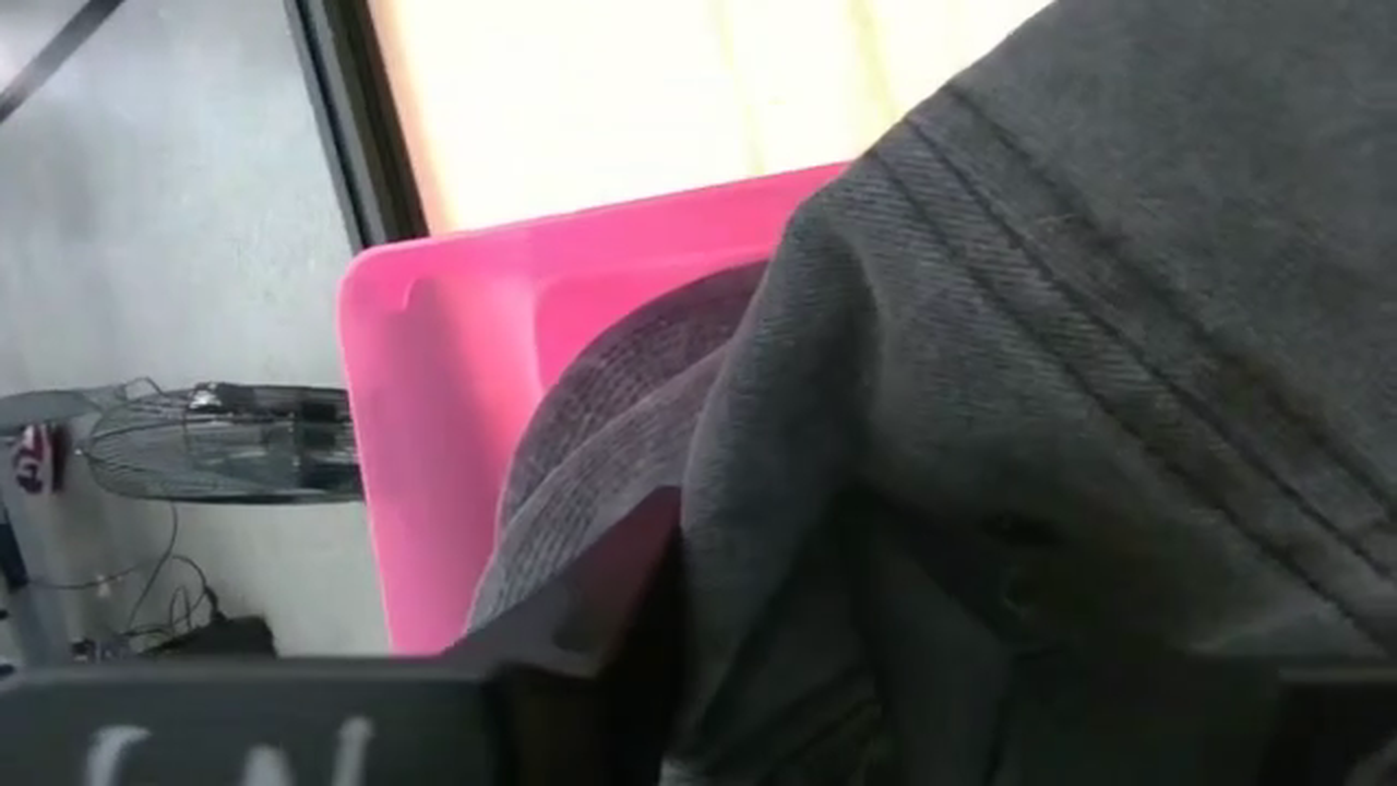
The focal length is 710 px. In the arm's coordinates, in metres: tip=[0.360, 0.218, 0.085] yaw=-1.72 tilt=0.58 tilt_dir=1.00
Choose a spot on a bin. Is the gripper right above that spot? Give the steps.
Bin: at (437, 437)
Spot straight below the gripper: (770, 523)
Error right in the picture ≈ -0.130 m
Error up in the picture ≈ -0.004 m
Picture right, in the arm's axes = (cos(yaw), sin(yaw)) = (cos(-1.72), sin(-1.72)) = (-0.149, -0.989)
Picture up, in the arm's axes = (-sin(yaw), cos(yaw)) = (0.989, -0.149)
Move = error right · picture right + error up · picture up = -0.130 · (-0.149, -0.989) + (-0.004) · (0.989, -0.149) = (0.015, 0.129) m
Goal = tip + move = (0.360, 0.218) + (0.015, 0.129) = (0.375, 0.347) m
Length of the move = √(0.015² + 0.129²) = 0.130 m
Lined up (within 0.02 m)? 0.130 ≥ 0.02, so no
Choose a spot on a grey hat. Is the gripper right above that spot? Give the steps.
Grey hat: at (1051, 328)
Spot straight below the gripper: (770, 523)
Error right in the picture ≈ 0.040 m
Error up in the picture ≈ 0.030 m
Picture right, in the arm's axes = (cos(yaw), sin(yaw)) = (cos(-1.72), sin(-1.72)) = (-0.149, -0.989)
Picture up, in the arm's axes = (-sin(yaw), cos(yaw)) = (0.989, -0.149)
Move = error right · picture right + error up · picture up = 0.040 · (-0.149, -0.989) + 0.030 · (0.989, -0.149) = (0.024, -0.044) m
Goal = tip + move = (0.360, 0.218) + (0.024, -0.044) = (0.384, 0.174) m
Length of the move = √(0.024² + (-0.044)²) = 0.050 m
Lined up (within 0.02 m)? 0.050 ≥ 0.02, so no
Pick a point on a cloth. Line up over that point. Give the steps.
Cloth: at (741, 544)
Spot straight below the gripper: (770, 523)
Error right in the picture ≈ 0.008 m (measured parallel to the ground, though from here the point appears left of the landing spot)
Error up in the picture ≈ 0.004 m
Picture right, in the arm's axes = (cos(yaw), sin(yaw)) = (cos(-1.72), sin(-1.72)) = (-0.149, -0.989)
Picture up, in the arm's axes = (-sin(yaw), cos(yaw)) = (0.989, -0.149)
Move = error right · picture right + error up · picture up = 0.008 · (-0.149, -0.989) + 0.004 · (0.989, -0.149) = (0.003, -0.009) m
Goal = tip + move = (0.360, 0.218) + (0.003, -0.009) = (0.363, 0.209) m
Length of the move = √(0.003² + (-0.009)²) = 0.009 m
Lined up to begin with (within 0.02 m)? 0.009 < 0.02, so yes
